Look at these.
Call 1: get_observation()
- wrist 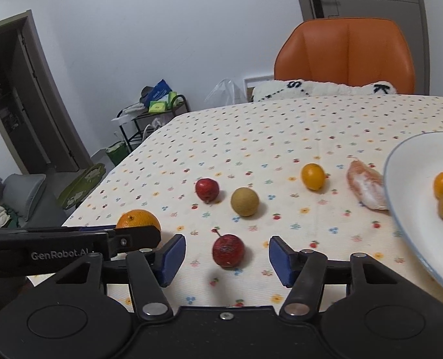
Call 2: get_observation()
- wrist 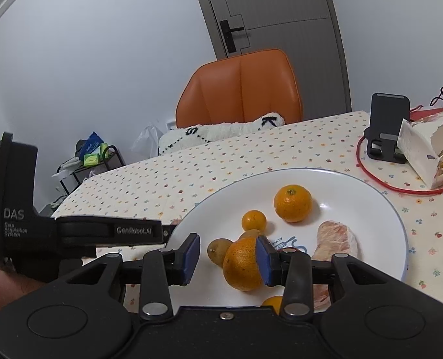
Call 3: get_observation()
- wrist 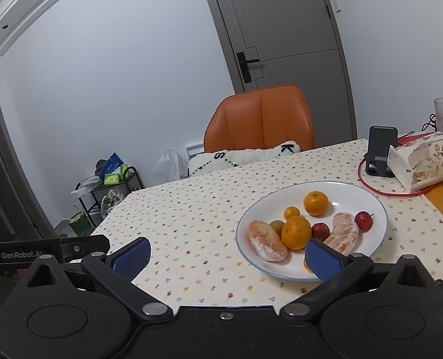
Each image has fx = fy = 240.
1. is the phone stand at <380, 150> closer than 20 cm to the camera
No
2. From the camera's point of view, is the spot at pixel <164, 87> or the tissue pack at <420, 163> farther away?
The spot at pixel <164, 87>
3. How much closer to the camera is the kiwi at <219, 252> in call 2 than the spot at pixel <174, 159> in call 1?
15.7 cm
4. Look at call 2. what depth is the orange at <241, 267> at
17.2 cm
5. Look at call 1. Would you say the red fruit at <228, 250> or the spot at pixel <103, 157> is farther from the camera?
The spot at pixel <103, 157>
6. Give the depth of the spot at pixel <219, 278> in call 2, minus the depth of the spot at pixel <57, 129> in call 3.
-177.2 cm
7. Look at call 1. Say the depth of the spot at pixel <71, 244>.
11.0 cm
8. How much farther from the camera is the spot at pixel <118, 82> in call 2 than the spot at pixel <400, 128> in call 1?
136.4 cm
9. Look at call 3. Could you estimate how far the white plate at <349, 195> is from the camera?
33.1 cm
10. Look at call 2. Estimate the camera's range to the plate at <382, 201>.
17.6 cm
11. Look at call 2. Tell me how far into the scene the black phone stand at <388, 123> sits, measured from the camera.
28.8 cm
